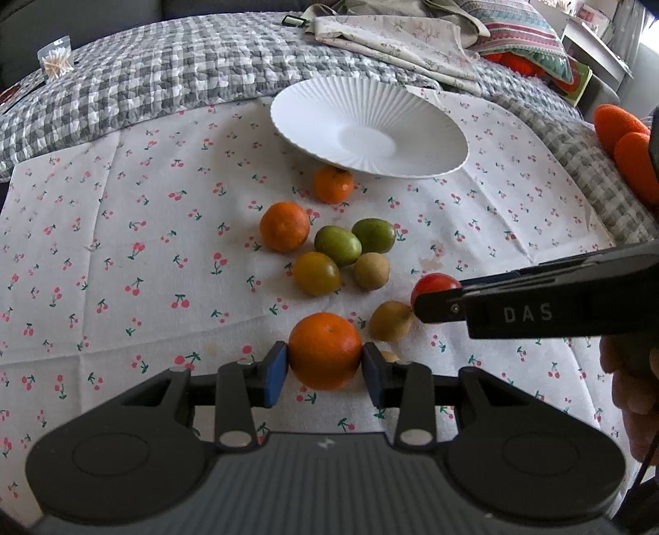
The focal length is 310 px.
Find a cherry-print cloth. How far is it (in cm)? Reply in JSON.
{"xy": [136, 264], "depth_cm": 21.3}
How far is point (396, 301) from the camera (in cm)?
20.1
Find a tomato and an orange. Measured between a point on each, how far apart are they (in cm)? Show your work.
Tomato: pixel (435, 281), depth: about 18.9 cm
Orange: pixel (323, 344), depth: about 13.9 cm
Gap across the image: about 7.7 cm
Depth gap = 18.9 - 13.9 = 5.0 cm
Straight-line distance = sqrt(gap across the image^2 + depth gap^2) = sqrt(7.7^2 + 5.0^2) = 9.2 cm
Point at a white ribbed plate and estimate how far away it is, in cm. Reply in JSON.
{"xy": [362, 125], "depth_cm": 33.6}
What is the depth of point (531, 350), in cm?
20.8
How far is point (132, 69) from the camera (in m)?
0.287
